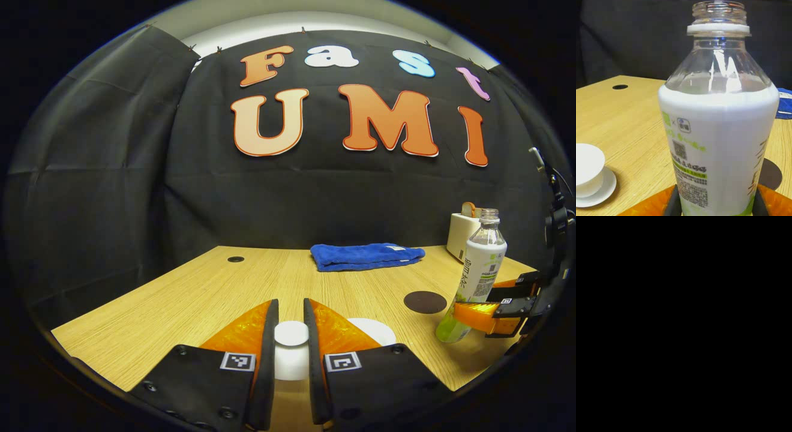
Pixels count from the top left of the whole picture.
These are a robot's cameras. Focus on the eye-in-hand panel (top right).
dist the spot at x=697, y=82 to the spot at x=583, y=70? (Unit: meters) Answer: It comes to 0.962 m.
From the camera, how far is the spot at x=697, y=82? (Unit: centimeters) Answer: The spot at x=697, y=82 sits about 8.1 cm away.
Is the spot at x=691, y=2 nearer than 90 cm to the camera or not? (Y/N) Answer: Y
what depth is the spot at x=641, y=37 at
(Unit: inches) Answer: About 25.5 in.
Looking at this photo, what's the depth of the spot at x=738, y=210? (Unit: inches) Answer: I'd estimate 4.0 in.
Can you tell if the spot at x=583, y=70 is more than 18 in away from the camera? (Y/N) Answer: Y
